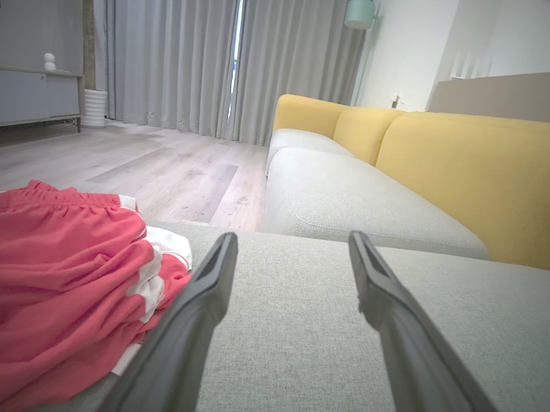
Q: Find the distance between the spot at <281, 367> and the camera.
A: approx. 21.8 cm
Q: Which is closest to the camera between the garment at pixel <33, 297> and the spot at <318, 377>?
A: the garment at pixel <33, 297>
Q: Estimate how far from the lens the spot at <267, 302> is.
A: approx. 28.7 cm
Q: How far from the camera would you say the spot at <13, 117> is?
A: approx. 186.8 cm
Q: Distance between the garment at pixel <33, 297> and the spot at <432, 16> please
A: approx. 247.2 cm
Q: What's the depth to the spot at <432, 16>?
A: approx. 184.9 cm
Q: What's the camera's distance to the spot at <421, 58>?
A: approx. 190.6 cm
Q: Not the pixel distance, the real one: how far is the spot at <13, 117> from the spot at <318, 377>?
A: approx. 250.3 cm
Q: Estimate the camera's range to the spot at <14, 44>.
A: approx. 215.4 cm
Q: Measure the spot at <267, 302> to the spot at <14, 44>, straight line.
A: approx. 301.0 cm
